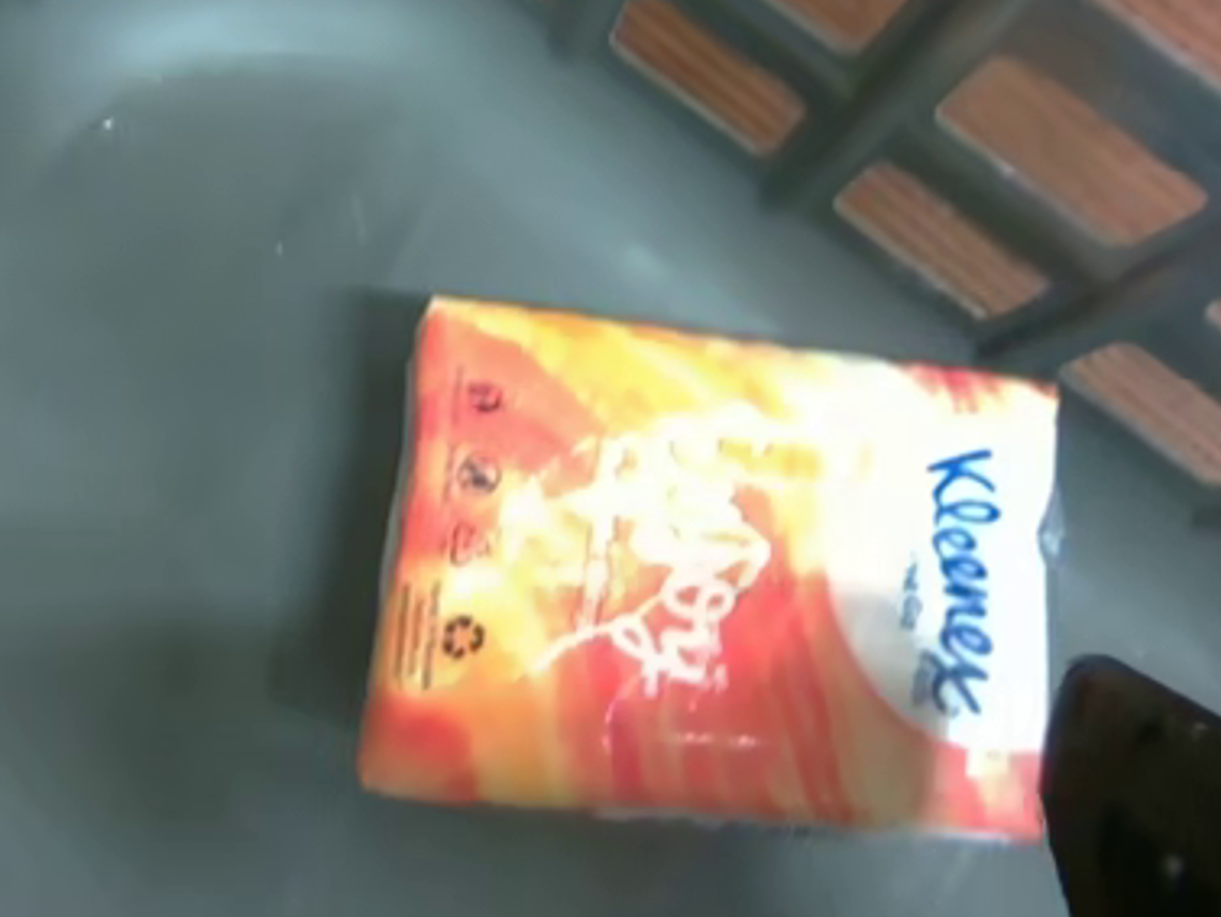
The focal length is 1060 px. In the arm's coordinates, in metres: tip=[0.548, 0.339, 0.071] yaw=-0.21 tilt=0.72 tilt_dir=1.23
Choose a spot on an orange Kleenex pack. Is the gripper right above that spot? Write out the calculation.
Orange Kleenex pack: pixel (717, 571)
Where the gripper would land: (459, 709)
Offset right in the picture ≈ 0.026 m
Offset up in the picture ≈ 0.013 m
Picture right, in the arm's axes = (cos(yaw), sin(yaw)) = (cos(-0.21), sin(-0.21)) = (0.978, -0.208)
Picture up, in the arm's axes = (-sin(yaw), cos(yaw)) = (0.208, 0.978)
Move = offset right × picture right + offset up × picture up = 0.026 × (0.978, -0.208) + 0.013 × (0.208, 0.978) = (0.028, 0.007) m
Goal = tip + move = (0.548, 0.339) + (0.028, 0.007) = (0.576, 0.346) m
Length of the move = √(0.028² + 0.007²) = 0.029 m
Lined up (within 0.02 m)? 0.029 ≥ 0.02, so no
